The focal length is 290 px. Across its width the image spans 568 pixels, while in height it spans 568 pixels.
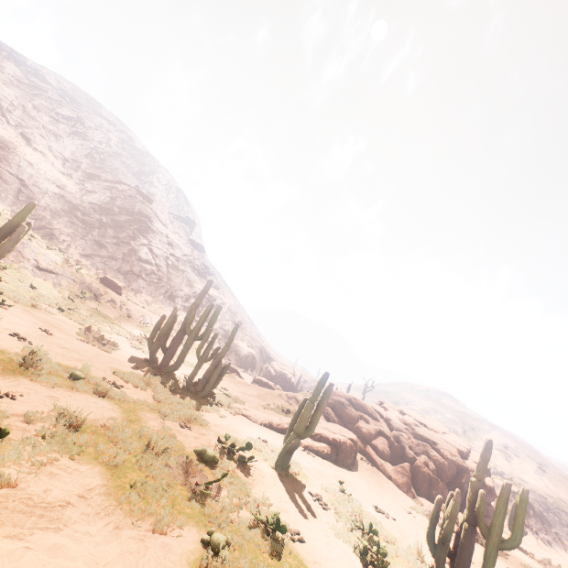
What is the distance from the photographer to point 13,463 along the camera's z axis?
4.12m

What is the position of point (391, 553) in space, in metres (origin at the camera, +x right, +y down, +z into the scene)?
(2.82, 7.06, 7.62)

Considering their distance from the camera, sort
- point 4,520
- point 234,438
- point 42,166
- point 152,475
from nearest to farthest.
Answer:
point 4,520 < point 152,475 < point 234,438 < point 42,166

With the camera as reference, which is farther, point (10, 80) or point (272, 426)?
point (10, 80)

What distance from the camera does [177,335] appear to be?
1634 cm

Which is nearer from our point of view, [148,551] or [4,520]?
[4,520]

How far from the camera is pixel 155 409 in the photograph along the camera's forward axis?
9.08 meters

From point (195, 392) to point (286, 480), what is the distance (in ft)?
20.6

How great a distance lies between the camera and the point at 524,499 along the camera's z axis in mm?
7322

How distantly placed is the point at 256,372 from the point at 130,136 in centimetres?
7222

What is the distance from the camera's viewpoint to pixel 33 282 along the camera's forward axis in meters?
19.2

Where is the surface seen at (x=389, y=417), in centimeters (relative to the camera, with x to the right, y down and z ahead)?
(798, 1006, 2198)

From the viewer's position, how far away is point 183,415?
9.66 m

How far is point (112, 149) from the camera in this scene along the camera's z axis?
6956 centimetres

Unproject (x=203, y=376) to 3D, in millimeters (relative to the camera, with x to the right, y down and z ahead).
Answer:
(-3820, 4440, 13997)

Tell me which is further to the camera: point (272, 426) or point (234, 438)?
point (272, 426)

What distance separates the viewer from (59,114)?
62708 millimetres

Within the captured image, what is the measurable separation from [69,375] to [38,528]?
5.53 metres

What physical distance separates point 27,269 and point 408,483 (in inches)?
1080

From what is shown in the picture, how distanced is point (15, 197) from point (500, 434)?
97915 millimetres

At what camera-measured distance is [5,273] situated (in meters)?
17.5

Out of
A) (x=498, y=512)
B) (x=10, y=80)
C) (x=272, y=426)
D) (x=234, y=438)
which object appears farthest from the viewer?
(x=10, y=80)

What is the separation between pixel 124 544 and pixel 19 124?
70450 millimetres
